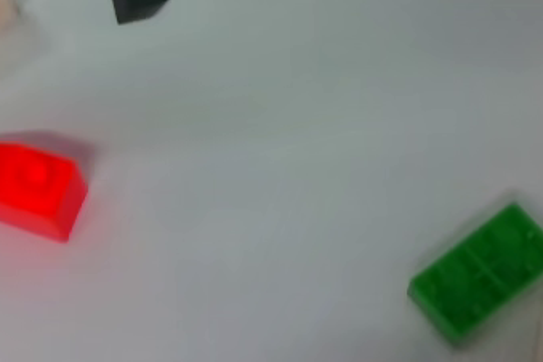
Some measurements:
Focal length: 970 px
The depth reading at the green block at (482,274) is 22.2 cm.
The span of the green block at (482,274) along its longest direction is 3.3 cm.
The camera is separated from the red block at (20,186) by 23.6 cm.
